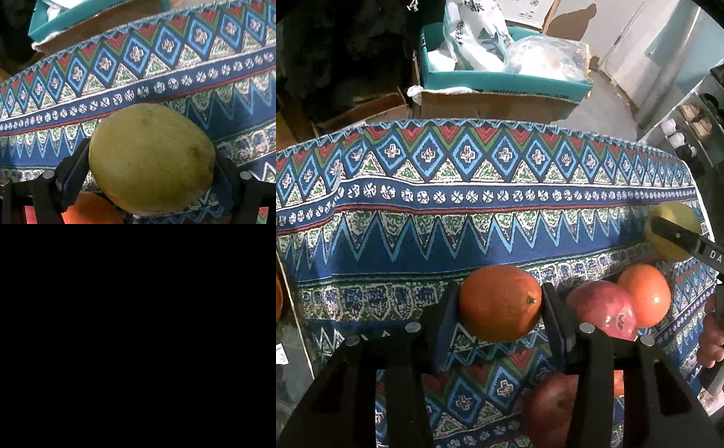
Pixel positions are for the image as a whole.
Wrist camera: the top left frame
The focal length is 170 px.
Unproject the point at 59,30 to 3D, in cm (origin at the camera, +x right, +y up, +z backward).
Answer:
(-18.9, 18.7, -32.7)

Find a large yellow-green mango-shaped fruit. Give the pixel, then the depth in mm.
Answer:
[153, 158], 82 mm

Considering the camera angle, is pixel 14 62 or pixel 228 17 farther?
pixel 14 62

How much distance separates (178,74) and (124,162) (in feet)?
0.356

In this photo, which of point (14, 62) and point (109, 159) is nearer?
point (109, 159)

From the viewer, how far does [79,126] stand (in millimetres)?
178

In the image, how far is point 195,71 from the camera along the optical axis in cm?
15.5

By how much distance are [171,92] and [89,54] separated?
103mm

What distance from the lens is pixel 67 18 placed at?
306 millimetres

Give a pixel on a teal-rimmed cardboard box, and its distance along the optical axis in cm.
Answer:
[99,4], 30.0 cm

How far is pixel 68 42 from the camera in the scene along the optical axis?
37.0 centimetres

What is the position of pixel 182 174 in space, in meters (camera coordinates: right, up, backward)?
(0.023, -0.033, -0.081)

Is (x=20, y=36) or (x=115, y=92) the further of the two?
(x=20, y=36)

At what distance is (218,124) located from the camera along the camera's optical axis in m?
0.140

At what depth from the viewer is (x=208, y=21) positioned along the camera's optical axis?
0.151 meters

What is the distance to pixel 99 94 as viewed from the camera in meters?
0.177

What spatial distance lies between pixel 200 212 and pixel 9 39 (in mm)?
729

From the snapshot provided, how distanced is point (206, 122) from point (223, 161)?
6.4 cm

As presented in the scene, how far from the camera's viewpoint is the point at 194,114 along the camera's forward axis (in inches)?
5.90
